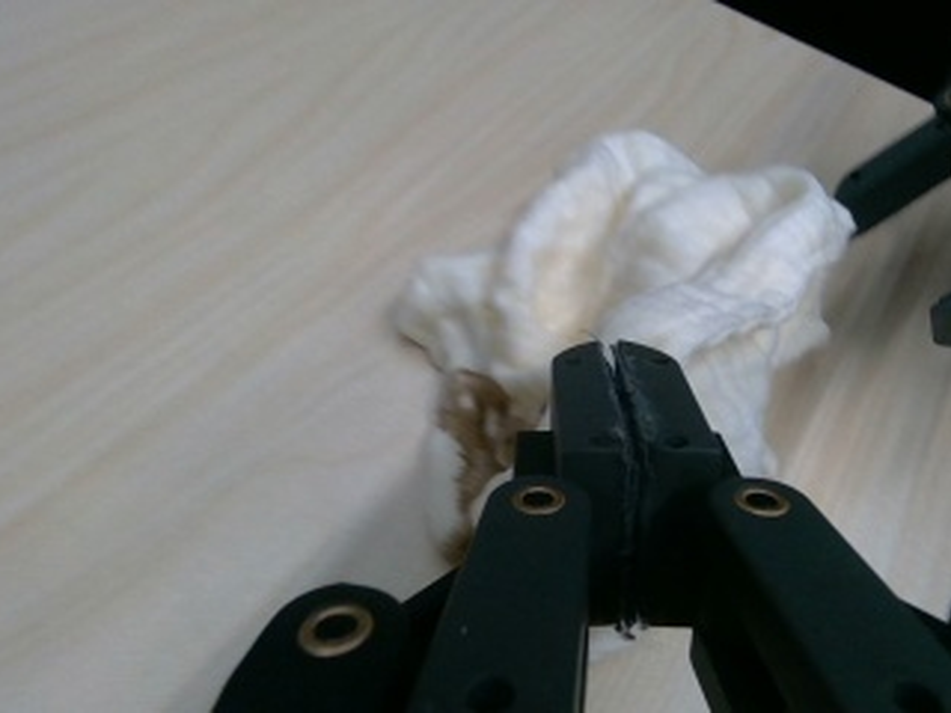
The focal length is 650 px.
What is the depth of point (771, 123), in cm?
29.5
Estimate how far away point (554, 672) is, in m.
0.050
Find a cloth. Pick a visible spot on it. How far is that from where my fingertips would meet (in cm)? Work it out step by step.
Where the fingertips would meet: pixel (608, 399), depth ≈ 11.4 cm
Cloth: pixel (664, 256), depth ≈ 16.9 cm
Ahead = object depth - fingertip depth = 16.9 - 11.4 = 5.5 cm
Right of the fingertips ≈ 1.9 cm
Down from the fingertips ≈ -3.4 cm
Total distance = sqrt(ahead^2 + right^2 + down^2) = sqrt(5.5^2 + 1.9^2 + (-3.4)^2) = 6.7 cm
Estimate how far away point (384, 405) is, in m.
0.180
